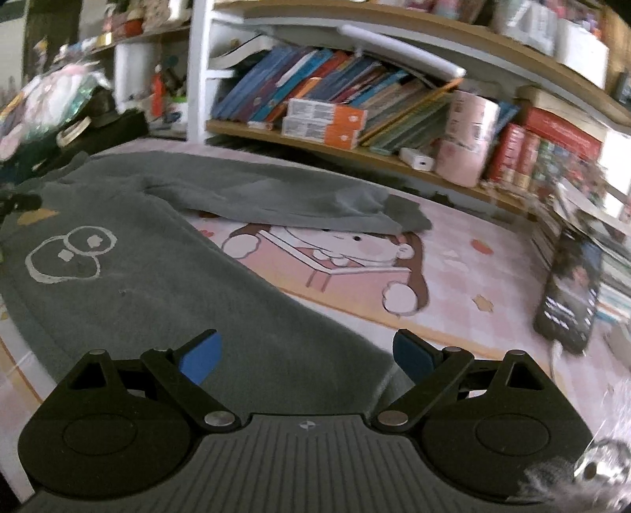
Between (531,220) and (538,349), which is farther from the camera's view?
(531,220)

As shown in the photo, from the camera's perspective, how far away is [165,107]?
2.063 ft

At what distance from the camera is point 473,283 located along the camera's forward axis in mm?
281

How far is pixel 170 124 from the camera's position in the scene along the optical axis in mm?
698

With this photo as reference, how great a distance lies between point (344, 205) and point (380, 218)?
0.046m

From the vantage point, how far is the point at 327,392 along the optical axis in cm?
15.5

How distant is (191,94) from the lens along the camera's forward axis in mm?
527

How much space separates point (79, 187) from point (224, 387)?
0.351 m

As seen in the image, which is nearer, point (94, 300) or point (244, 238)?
point (94, 300)

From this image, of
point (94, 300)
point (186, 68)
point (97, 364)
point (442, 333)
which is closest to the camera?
point (97, 364)

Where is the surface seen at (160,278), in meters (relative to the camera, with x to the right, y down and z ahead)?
(-0.118, 0.013, 0.220)

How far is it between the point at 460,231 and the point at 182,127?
2.178ft

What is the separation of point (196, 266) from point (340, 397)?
0.517ft

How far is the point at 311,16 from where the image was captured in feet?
1.496

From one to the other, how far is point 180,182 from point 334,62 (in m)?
0.400

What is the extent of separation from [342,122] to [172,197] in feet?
1.113

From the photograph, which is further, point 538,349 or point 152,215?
point 152,215

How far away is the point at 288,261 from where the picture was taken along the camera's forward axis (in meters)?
0.273

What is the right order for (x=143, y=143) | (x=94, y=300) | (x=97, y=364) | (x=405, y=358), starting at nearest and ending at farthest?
(x=97, y=364) → (x=405, y=358) → (x=94, y=300) → (x=143, y=143)

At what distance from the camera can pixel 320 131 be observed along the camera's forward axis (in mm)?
511

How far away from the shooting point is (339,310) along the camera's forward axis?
8.98 inches

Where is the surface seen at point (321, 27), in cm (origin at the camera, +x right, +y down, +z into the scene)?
(4.0, -55.6, 53.4)

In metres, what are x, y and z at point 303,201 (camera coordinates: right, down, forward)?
(-0.001, -0.075, 0.360)
